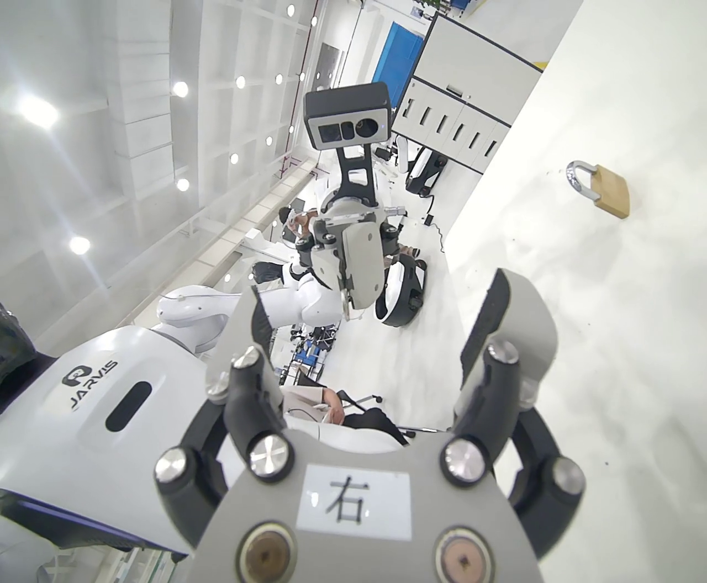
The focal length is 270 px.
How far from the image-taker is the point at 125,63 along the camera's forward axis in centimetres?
255.3

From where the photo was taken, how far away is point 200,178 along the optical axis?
4334mm

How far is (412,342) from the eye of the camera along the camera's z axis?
238.9 centimetres

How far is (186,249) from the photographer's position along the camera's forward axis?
15.430 ft

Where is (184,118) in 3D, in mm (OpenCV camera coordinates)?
(-2537, -2273, 3605)

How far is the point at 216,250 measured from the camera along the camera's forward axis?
530.1 centimetres

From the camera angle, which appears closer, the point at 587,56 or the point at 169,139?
the point at 587,56

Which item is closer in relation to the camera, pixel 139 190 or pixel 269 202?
pixel 139 190

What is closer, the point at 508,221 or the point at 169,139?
the point at 508,221

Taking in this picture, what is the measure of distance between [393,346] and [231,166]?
4.61 m

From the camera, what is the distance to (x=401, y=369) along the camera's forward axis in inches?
95.42

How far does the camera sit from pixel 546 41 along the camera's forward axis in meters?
1.96

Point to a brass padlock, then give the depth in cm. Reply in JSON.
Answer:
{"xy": [605, 190], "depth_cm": 22.7}

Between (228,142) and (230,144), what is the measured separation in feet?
0.20

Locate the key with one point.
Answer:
[346, 304]

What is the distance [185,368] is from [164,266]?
5009 millimetres

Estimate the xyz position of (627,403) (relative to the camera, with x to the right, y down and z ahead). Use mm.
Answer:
(192, 92, 178)

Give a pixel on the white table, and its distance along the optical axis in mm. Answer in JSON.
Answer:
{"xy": [607, 331], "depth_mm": 211}

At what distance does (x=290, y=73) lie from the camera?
5346 mm

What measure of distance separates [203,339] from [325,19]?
7.02 m
